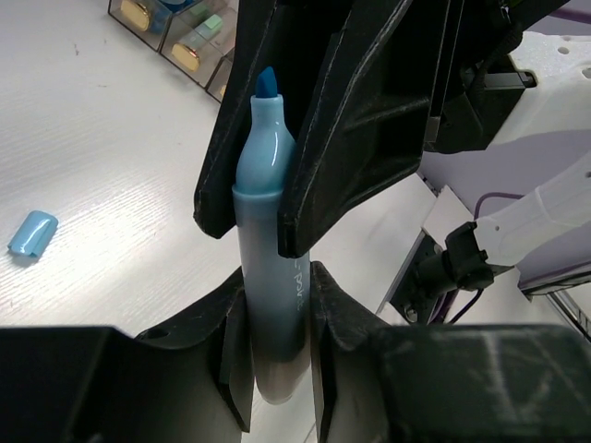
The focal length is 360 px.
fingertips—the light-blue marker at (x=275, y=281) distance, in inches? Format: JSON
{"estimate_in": 2.1}
